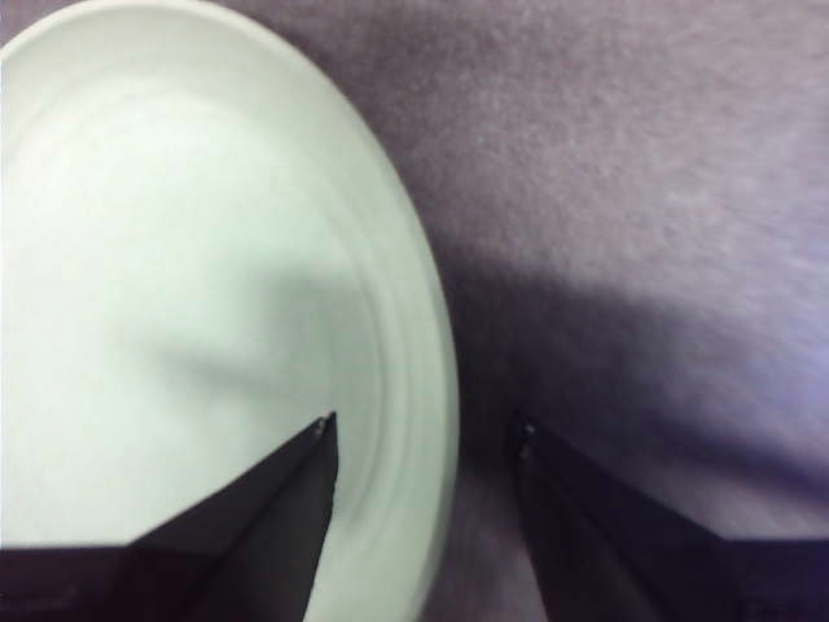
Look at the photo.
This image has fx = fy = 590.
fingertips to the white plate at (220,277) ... 7 cm
